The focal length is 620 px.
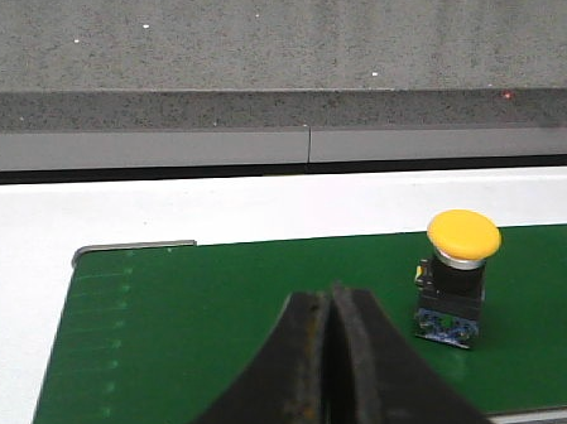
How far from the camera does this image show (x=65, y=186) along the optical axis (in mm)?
602

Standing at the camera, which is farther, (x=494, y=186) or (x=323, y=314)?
(x=494, y=186)

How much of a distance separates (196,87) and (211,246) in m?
0.191

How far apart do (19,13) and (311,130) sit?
35.5 centimetres

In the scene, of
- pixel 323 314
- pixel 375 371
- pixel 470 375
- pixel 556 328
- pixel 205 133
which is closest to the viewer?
pixel 375 371

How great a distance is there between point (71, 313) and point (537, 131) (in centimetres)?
47.4

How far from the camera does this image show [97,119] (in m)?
0.568

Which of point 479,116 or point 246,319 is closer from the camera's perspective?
point 246,319

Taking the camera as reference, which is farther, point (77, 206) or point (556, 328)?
point (77, 206)

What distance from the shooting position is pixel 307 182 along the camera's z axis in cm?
61.0

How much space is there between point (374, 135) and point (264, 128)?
0.360 feet

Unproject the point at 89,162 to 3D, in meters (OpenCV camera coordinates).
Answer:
(-0.184, -0.048, 0.604)

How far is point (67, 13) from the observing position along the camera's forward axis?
0.696 meters

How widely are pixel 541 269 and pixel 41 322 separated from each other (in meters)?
0.353

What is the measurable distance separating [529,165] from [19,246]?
495 millimetres

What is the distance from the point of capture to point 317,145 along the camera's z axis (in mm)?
609

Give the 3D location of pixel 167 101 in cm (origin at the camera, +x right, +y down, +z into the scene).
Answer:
(-10.3, -9.9, 55.9)

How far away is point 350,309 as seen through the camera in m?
0.110

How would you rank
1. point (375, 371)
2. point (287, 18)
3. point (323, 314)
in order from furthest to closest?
point (287, 18), point (323, 314), point (375, 371)

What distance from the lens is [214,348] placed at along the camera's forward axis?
358mm

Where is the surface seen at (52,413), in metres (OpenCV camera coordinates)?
(-0.115, 0.101, 0.326)

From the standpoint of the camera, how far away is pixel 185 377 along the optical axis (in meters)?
0.342

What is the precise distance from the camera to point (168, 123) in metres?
0.574
